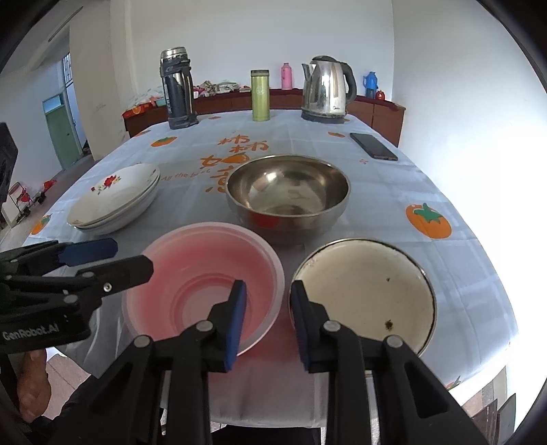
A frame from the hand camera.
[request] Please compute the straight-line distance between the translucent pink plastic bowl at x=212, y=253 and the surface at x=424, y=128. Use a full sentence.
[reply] A straight line from the translucent pink plastic bowl at x=212, y=253 to the surface at x=424, y=128 would be 91.0 inches long.
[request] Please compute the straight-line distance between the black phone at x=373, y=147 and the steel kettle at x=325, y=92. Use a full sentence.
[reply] A straight line from the black phone at x=373, y=147 to the steel kettle at x=325, y=92 would be 11.7 inches long.
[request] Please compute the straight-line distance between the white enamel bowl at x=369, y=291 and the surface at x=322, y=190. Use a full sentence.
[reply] A straight line from the white enamel bowl at x=369, y=291 to the surface at x=322, y=190 would be 4.8 inches long.
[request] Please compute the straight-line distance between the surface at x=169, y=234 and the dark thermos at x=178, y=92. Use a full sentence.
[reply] A straight line from the surface at x=169, y=234 to the dark thermos at x=178, y=92 would be 27.1 inches long.
